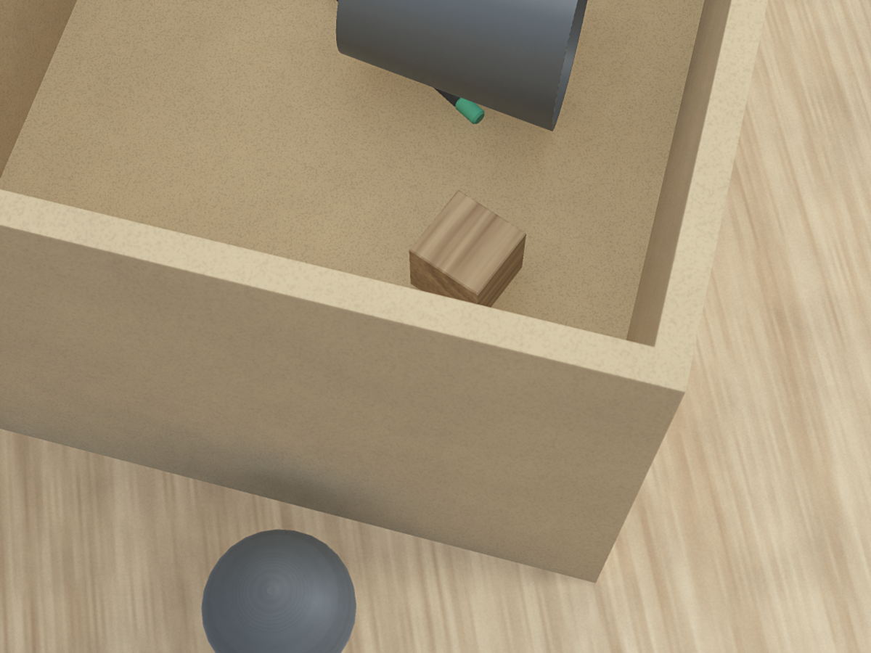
Give the depth of the cube at column 467, row 253 relative to the camera. [millimeters] Digits only.
573
Depth-wise, the surface at column 643, row 332 or the surface at column 710, row 19: which comes first?
surface at column 643, row 332
Not the pixel distance, the real one: how far is the ball at column 279, row 596 from the surface at column 643, row 332, in millimeters? Digits only.
161
Distance of the ball at column 279, row 596 from the lens, in millimeters? Digits only.
500
What depth would a depth sensor at the camera report for the surface at column 282, row 644, in millimeters? Digits only.
500
Along the camera's viewing axis, how much farther is the surface at column 430, row 492 than the surface at column 481, row 371, in millimeters? Digits only.
122
Compared with the surface at column 232, row 208, is the surface at column 642, row 348 closer to the camera? (yes/no)
yes
Determine the distance from the surface at column 232, row 208 to the cube at column 467, row 253. [millimeters] Digits only.
113
